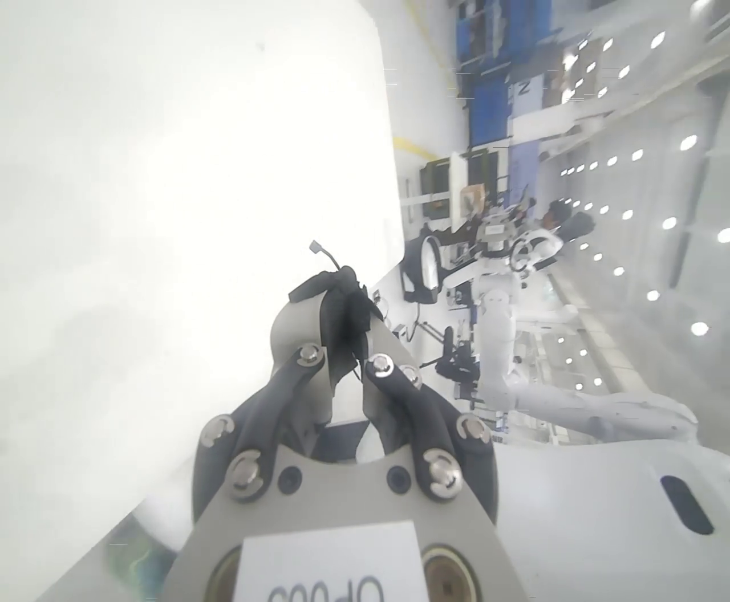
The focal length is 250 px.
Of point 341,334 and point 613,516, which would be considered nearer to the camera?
point 341,334

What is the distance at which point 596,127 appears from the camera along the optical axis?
4.893m

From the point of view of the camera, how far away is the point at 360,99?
558 millimetres

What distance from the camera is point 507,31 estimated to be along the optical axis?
14.404ft

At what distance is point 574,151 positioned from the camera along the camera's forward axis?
5.381m

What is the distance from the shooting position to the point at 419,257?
2477 mm

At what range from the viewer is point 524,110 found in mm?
5112

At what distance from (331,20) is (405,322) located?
264.8 centimetres

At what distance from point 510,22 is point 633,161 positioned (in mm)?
3336

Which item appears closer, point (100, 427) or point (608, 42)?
point (100, 427)

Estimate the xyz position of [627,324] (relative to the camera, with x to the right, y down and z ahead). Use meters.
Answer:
(5.352, 0.492, 4.921)

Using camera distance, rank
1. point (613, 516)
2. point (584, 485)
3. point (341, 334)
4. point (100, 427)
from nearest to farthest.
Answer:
point (341, 334)
point (100, 427)
point (613, 516)
point (584, 485)

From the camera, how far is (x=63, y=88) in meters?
0.184

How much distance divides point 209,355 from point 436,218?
3.476 m

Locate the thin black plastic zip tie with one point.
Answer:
(315, 246)

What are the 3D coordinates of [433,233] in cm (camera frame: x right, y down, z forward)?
(101.6, -81.4, 313.8)

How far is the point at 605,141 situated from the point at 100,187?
25.295ft

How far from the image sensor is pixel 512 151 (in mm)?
5343
